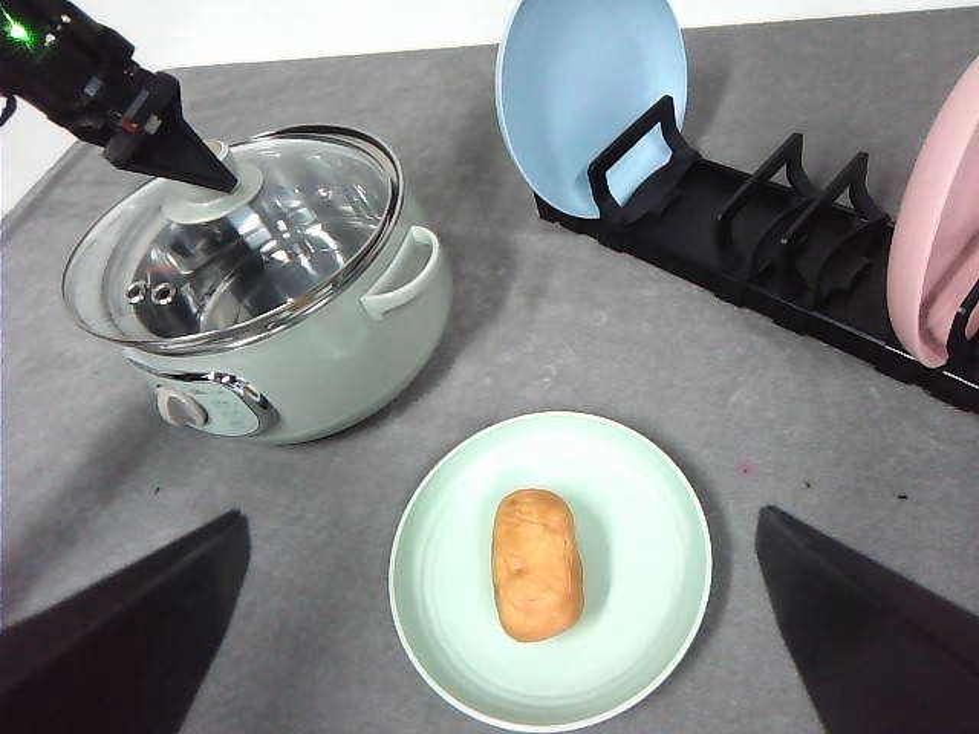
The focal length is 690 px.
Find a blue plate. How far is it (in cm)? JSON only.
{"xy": [583, 64], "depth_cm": 57.4}
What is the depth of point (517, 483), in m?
0.480
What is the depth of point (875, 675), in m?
0.084
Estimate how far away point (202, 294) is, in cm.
56.7
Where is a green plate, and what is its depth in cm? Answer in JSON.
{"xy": [644, 542], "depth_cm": 43.3}
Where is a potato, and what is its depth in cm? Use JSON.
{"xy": [539, 587], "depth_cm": 38.5}
